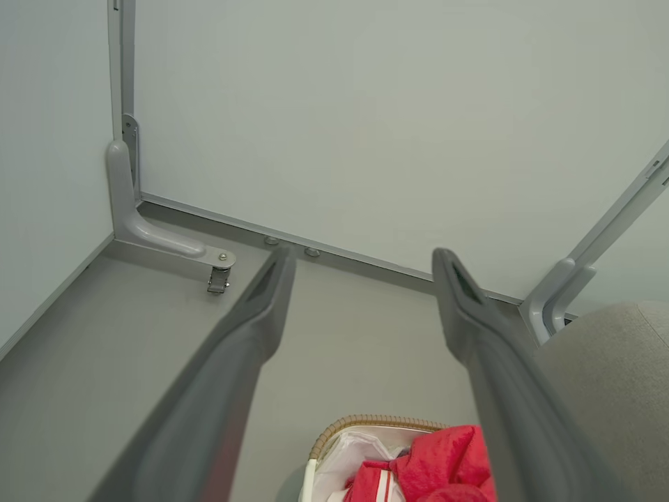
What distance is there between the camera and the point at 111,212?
613mm

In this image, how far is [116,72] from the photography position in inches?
20.28

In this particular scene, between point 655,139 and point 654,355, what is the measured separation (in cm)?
42.9

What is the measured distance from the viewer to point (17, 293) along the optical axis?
0.442 metres

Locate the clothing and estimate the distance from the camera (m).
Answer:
(447, 460), 0.355 m

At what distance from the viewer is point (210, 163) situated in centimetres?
71.3

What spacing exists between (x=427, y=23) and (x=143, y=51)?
1.552ft

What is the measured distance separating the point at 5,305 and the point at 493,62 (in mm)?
784

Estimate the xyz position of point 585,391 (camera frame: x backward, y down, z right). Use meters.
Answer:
(-0.490, 0.219, 0.391)

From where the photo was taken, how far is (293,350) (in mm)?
594

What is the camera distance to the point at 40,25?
1.201 ft

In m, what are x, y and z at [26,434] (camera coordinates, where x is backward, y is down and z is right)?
(-0.388, 0.215, -0.362)

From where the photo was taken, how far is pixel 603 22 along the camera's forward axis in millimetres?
500

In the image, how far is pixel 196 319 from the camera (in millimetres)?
566

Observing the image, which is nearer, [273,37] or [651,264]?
[273,37]

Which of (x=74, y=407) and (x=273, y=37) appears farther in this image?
(x=273, y=37)

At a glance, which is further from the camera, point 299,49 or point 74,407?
point 299,49

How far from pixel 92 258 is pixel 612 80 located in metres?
0.931
